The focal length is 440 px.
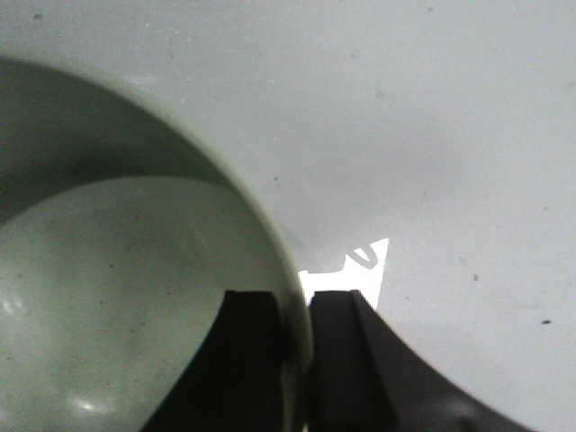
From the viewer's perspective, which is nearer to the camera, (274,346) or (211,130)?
(274,346)

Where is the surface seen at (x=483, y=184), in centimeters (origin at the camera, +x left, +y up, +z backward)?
(-7.0, 0.7, -15.6)

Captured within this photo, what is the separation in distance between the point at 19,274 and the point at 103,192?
0.041 meters

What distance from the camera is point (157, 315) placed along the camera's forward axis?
6.07 inches

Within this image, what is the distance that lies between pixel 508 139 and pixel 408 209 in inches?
1.61

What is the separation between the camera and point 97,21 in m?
0.137

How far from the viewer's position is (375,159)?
0.499 ft

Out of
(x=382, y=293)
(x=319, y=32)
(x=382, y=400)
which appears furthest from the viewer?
(x=382, y=293)

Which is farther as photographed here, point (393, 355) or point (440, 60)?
point (440, 60)

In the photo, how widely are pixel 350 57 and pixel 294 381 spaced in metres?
0.102

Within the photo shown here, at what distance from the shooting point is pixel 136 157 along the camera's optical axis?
0.475ft

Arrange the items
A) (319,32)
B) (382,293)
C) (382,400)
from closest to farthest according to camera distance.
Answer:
(382,400) < (319,32) < (382,293)

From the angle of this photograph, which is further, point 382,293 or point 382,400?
point 382,293

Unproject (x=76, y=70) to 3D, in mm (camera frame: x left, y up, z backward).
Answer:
(65, 42, -138)

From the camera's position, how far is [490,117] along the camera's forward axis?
151mm

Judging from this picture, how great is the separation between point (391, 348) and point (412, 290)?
0.270 feet

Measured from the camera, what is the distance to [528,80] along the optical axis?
0.490 ft

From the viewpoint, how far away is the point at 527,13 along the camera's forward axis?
14.5cm

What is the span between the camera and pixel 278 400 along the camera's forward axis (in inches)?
3.07

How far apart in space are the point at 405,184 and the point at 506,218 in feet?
0.128

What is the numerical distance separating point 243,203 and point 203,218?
1.4cm

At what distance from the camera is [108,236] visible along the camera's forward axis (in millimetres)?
151

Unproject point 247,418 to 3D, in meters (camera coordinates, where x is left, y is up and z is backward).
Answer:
(0.006, -0.034, -0.071)
